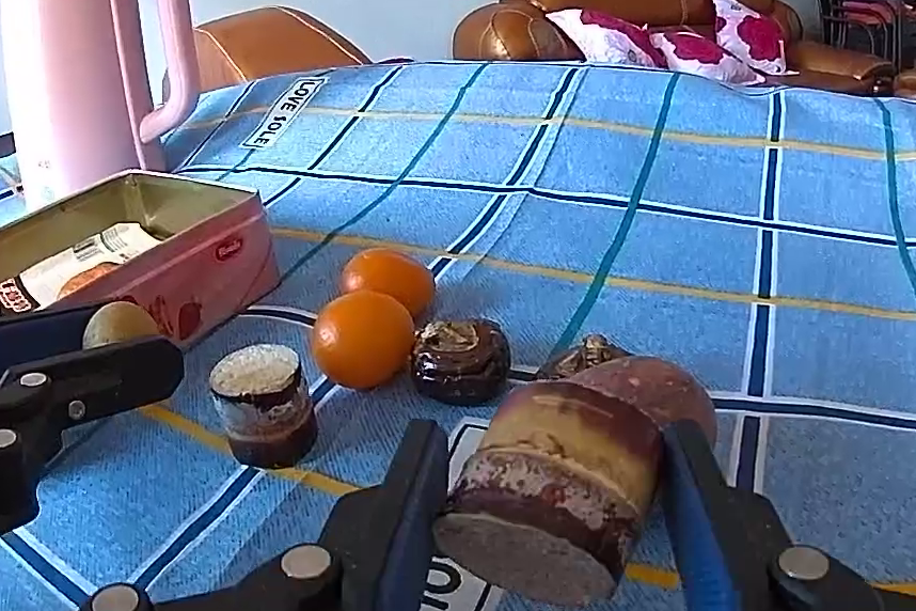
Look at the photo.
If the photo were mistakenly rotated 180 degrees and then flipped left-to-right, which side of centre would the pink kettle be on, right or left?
left
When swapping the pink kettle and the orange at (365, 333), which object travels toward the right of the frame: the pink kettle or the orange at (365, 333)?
the pink kettle
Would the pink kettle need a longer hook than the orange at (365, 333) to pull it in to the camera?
yes
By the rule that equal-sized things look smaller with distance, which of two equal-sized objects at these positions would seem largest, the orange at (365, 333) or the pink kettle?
the orange
